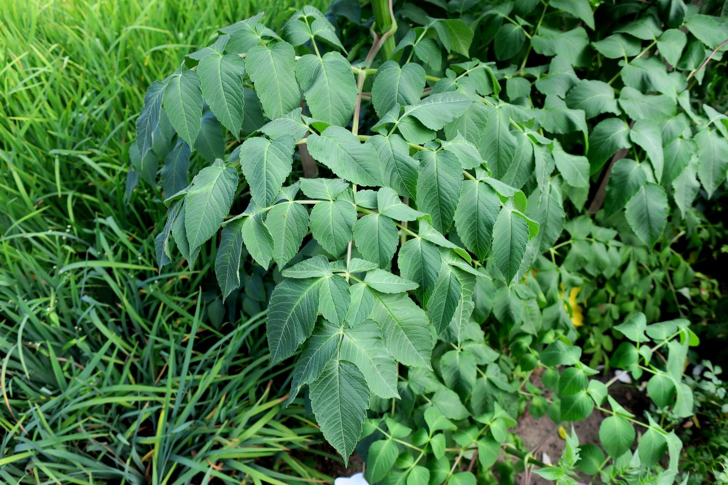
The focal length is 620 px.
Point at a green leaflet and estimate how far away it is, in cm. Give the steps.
Pixel: (340, 404)
Endpoints: (337, 357), (344, 462)
Apparent span = √((344 - 337)² + (462 - 357)²) = 105 px
Physical span ≈ 10.0 cm
Distance = focal length × physical span / apparent span = 620 × 10.0 / 105 = 59.0 cm
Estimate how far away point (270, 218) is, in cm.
62.6
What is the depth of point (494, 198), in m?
0.670
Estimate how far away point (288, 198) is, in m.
0.642
